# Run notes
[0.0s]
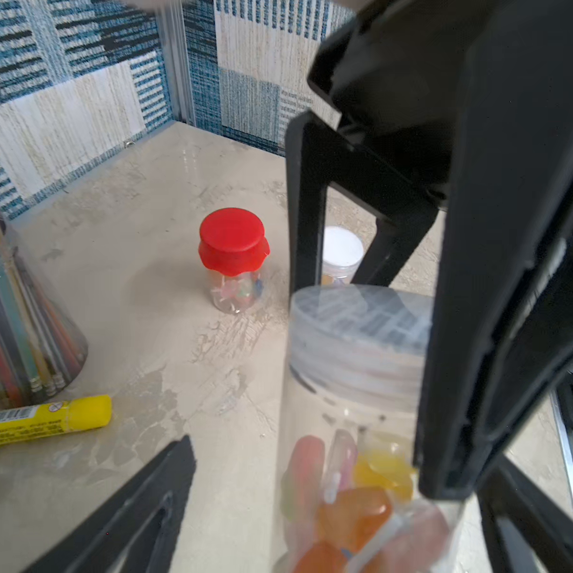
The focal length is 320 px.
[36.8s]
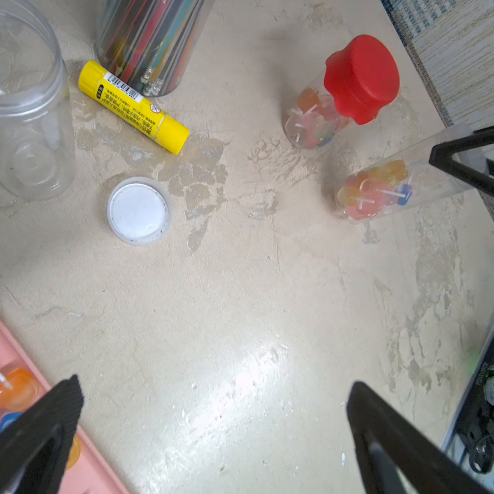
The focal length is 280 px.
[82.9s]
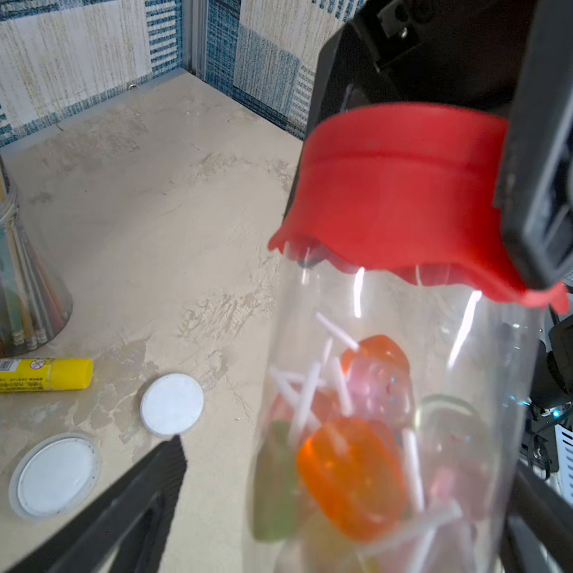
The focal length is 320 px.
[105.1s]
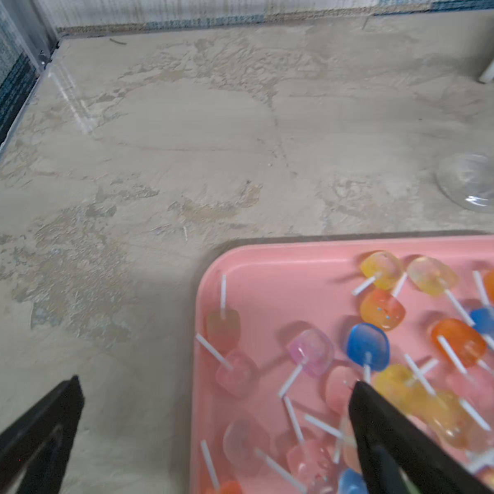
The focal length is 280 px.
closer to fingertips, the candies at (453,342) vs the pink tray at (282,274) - the pink tray
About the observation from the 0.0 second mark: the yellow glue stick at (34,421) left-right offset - left: 23.6cm
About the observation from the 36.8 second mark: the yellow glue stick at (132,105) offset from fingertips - left: 6.9cm / up: 7.7cm / forward: 19.1cm
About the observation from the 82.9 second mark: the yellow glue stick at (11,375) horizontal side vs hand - left
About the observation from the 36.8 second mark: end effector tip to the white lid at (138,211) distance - 17.5cm
